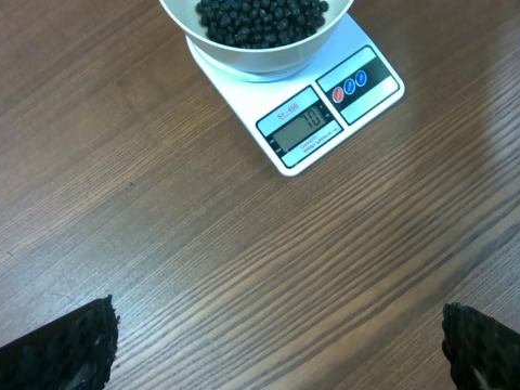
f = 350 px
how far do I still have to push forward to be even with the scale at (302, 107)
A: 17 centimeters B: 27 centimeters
B
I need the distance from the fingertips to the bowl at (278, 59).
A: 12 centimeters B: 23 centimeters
B
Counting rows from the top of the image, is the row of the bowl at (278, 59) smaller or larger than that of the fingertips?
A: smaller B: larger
A
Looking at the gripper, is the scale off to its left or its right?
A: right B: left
A
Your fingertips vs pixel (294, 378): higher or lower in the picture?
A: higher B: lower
A
